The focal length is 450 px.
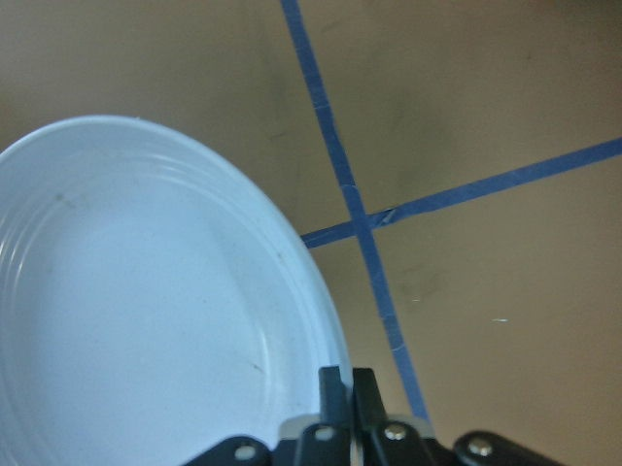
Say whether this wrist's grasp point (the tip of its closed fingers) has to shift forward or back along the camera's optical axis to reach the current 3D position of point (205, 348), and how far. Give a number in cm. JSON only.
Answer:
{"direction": "forward", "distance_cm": 4.8}

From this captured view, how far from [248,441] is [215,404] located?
11.0cm

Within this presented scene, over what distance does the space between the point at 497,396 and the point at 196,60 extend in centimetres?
28.6

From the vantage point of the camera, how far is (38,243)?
200 millimetres

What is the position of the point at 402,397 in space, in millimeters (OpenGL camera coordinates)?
(56, -110, -295)

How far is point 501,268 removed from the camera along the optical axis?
0.280 meters

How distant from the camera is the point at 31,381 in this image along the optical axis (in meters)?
0.209

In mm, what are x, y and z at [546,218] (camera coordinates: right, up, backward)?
(140, 7, -274)

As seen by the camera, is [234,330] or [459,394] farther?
[459,394]

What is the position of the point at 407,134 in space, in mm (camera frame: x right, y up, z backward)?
(55, 58, -274)

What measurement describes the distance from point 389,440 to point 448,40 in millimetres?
234

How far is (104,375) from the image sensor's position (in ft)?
0.693

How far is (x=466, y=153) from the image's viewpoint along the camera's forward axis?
27.3cm

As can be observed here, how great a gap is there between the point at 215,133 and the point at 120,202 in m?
0.106

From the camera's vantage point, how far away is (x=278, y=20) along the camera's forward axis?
0.272 metres

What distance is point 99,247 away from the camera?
199 millimetres

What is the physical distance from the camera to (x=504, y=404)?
29.0 cm

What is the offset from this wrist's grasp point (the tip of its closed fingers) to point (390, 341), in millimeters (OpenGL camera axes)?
(37, -12, -132)

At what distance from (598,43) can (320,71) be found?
16.2cm

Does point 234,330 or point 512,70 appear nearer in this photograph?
point 234,330

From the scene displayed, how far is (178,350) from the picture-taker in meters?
0.210

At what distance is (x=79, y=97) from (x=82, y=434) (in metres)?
0.203

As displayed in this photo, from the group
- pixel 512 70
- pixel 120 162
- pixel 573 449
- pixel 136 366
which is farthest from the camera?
pixel 573 449

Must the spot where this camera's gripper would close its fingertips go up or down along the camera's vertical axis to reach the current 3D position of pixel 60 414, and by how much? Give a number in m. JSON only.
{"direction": "down", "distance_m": 0.027}

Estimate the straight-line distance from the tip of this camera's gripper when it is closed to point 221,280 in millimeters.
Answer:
75

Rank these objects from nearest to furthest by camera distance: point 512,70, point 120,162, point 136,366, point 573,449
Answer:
point 120,162, point 136,366, point 512,70, point 573,449

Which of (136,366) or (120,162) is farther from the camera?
(136,366)
